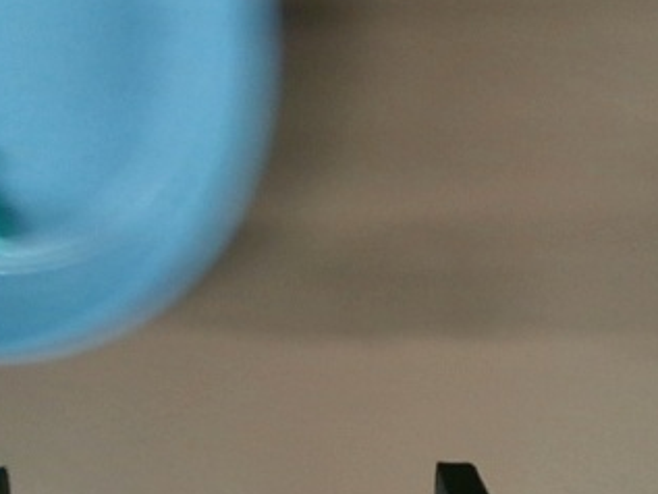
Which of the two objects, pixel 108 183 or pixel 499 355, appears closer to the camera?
pixel 108 183

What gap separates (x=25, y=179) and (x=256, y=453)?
0.379 feet

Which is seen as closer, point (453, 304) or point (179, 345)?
point (453, 304)

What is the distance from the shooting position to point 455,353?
23.1cm

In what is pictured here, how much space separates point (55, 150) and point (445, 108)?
100 mm

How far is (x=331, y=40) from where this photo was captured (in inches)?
7.36

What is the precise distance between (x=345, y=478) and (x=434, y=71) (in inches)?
5.48

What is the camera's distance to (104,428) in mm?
268

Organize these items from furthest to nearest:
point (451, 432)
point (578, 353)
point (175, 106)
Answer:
1. point (451, 432)
2. point (578, 353)
3. point (175, 106)

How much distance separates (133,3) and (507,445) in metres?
0.17

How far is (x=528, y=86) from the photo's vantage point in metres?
0.19

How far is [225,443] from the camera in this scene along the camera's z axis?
26.3 centimetres

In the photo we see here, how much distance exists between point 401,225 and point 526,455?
86mm

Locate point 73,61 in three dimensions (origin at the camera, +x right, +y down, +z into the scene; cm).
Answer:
(-6.3, -4.5, 19.0)

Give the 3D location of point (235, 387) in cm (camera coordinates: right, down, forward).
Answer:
(-2.9, 4.3, 25.0)

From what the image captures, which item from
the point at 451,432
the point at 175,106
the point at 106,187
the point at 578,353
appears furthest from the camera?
the point at 451,432

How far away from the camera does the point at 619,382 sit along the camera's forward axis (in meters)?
0.23

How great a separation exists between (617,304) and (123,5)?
5.73 inches

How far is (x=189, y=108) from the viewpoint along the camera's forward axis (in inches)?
7.08

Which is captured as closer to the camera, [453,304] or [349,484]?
[453,304]

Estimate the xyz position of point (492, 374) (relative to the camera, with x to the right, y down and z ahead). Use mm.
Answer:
(46, 35, 234)

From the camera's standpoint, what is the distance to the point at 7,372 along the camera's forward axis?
0.26 metres

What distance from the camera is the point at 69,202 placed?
209mm
